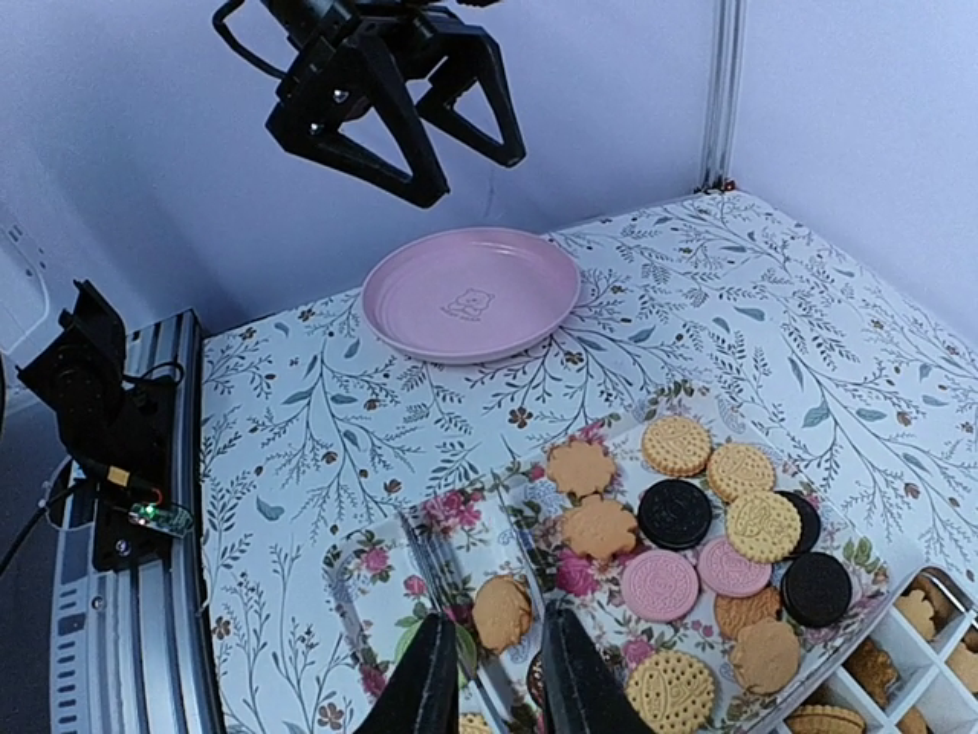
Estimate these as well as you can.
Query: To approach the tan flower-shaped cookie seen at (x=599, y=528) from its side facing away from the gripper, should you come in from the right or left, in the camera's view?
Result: right
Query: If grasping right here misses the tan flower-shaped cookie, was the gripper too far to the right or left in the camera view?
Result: left
